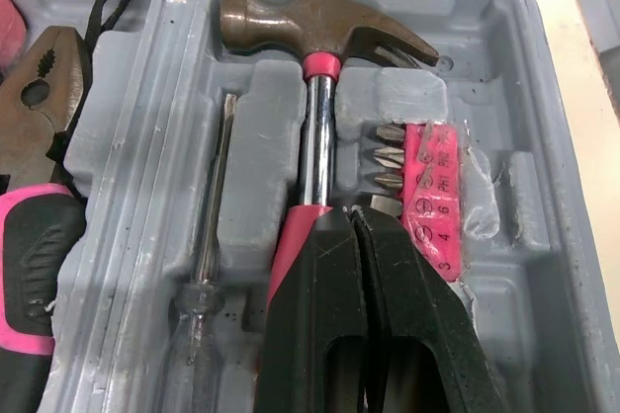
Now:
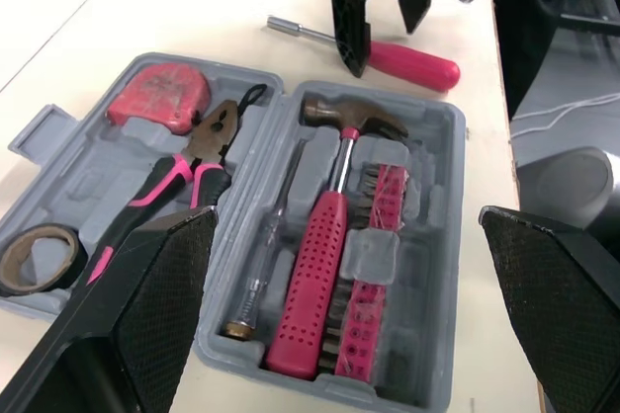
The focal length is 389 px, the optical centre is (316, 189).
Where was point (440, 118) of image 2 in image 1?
[485, 7]
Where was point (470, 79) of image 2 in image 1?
out of view
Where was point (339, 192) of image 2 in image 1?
[324, 202]
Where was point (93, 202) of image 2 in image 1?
out of view
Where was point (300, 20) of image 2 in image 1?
out of view
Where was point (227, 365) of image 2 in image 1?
out of view
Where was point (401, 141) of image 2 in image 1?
[426, 69]
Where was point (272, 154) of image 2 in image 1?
[166, 140]
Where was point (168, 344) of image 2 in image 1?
on the gripper
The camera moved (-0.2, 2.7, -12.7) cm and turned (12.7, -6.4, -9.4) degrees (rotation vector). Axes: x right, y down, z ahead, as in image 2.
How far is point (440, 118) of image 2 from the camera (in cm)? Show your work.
Same point in image 1: (485, 7)
Lens distortion: small
Corrected for the turn = (485, 7) rotated by (-12.7, 6.4, 9.4) degrees = (546, 128)
Disparity in x = 546 - 440 = 106 px
Pixels from centre = 546 - 316 = 230 px
Depth = (focal length * move right - pixels from centre * move ahead) / disparity = (389 * (-0.2) - 230 * (-12.7)) / 106 = (-77.8 - (-2921)) / 106 = 2843.2 / 106 = 26.8 cm
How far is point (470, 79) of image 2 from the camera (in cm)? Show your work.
Same point in image 1: out of view, so can't triangulate
Depth by eye: about 31.4 cm
